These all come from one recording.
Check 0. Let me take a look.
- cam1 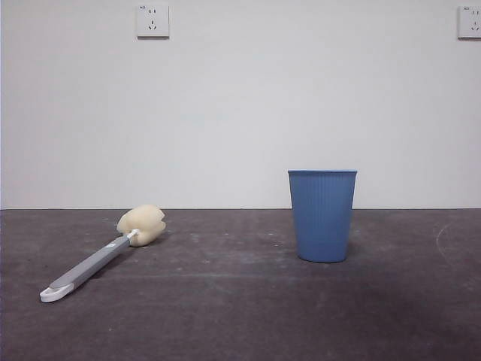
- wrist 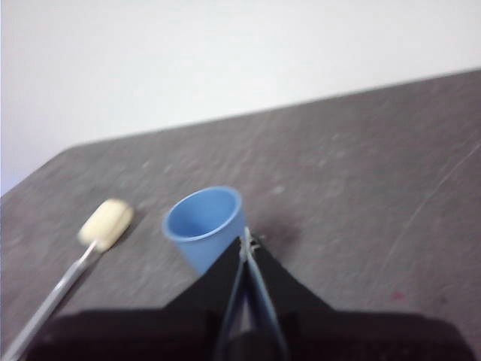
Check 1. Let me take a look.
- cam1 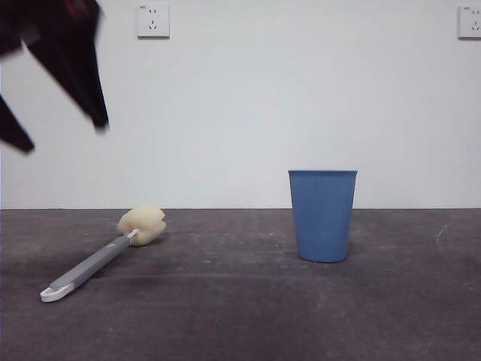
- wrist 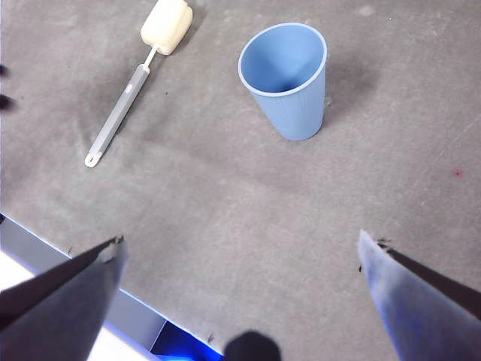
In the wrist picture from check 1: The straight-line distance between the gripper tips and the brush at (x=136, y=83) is 430 millimeters.
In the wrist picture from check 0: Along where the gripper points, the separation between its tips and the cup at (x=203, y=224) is 233 millimeters.
